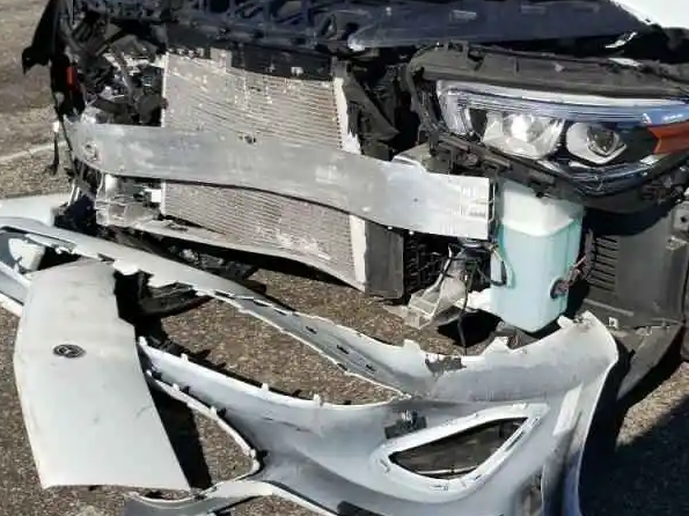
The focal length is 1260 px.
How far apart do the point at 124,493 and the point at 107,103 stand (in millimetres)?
969

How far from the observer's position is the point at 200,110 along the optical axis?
2989 millimetres

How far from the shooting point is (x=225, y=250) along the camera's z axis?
3.38m

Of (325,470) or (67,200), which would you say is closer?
(325,470)

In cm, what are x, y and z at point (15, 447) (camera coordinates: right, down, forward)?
(-79, 46, 317)

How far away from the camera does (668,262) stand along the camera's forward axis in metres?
2.79

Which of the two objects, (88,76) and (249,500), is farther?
(88,76)

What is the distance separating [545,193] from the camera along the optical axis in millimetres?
2569

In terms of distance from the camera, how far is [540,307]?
8.98 ft

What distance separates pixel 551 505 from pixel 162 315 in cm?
158

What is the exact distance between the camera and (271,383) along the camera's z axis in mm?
3424

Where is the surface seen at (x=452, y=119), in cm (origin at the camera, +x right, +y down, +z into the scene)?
(22, -28, 257)

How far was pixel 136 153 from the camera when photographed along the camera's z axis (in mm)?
3048

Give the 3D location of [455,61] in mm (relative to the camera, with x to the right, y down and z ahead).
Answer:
(224, -396, 2519)

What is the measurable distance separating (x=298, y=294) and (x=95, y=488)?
3.44 feet

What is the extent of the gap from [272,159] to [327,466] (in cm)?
70

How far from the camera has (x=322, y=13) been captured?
2.66 meters

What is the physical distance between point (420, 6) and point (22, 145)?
3508 mm

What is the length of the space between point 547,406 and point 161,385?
859mm

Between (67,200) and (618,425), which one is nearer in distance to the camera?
(618,425)

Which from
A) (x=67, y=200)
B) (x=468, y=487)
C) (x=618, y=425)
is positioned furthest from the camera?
(x=67, y=200)

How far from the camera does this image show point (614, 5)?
2497 mm

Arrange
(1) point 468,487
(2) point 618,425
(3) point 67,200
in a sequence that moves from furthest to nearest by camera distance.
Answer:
(3) point 67,200 > (2) point 618,425 > (1) point 468,487
